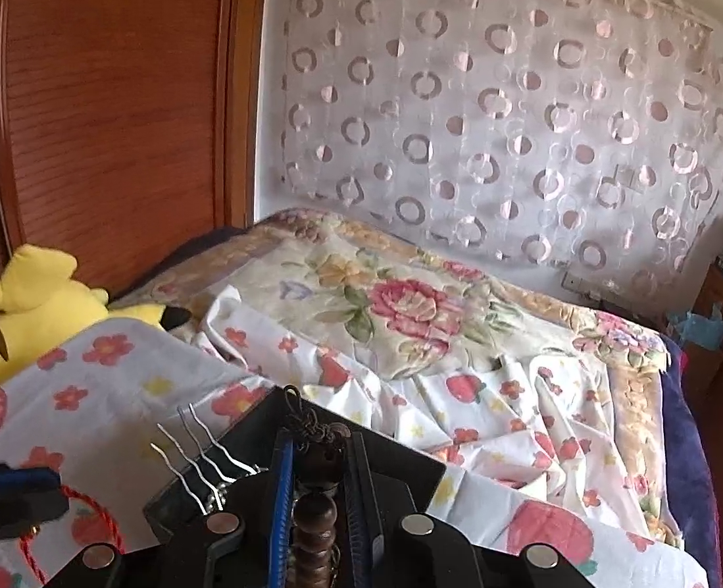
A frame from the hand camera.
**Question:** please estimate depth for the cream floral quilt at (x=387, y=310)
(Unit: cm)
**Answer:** Roughly 100.3 centimeters.

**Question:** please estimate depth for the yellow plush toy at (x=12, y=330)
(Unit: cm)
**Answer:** Roughly 48.2 centimeters.

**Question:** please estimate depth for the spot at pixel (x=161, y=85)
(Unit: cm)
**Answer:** Roughly 86.3 centimeters.

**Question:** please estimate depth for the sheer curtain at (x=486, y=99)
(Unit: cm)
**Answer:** Roughly 165.8 centimeters.

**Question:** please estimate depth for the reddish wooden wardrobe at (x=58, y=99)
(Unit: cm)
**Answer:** Roughly 60.3 centimeters.

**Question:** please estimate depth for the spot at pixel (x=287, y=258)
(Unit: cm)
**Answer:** Roughly 111.4 centimeters.

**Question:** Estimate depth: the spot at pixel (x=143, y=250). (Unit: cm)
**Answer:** Around 99.4 centimeters.

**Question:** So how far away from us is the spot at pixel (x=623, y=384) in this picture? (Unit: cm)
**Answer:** That's 86.2 centimeters.

